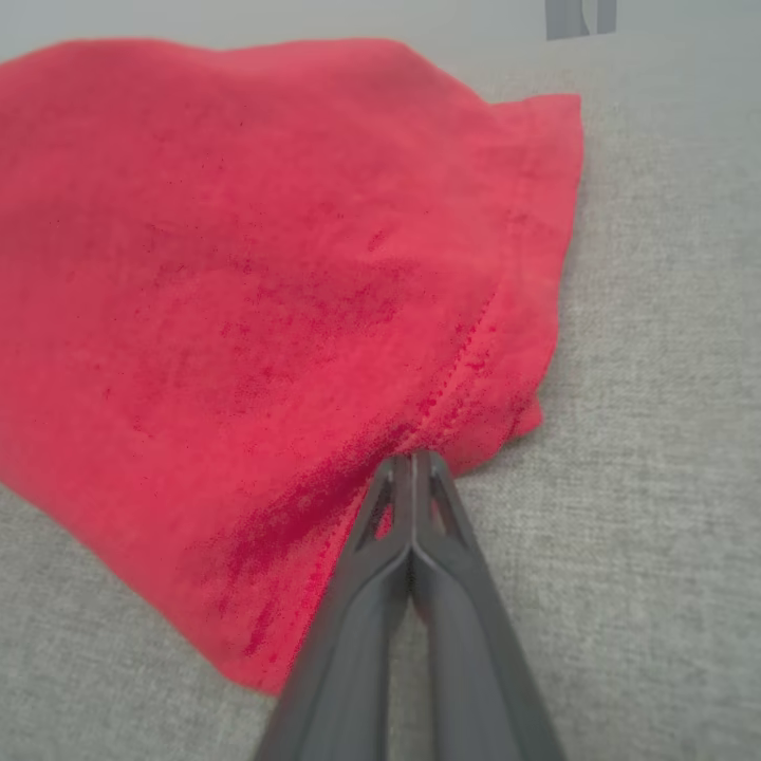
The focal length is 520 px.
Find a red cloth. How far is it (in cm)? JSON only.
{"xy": [231, 239], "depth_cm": 10.1}
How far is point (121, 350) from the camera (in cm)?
10.7
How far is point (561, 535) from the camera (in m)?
0.097
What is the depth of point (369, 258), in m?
0.104
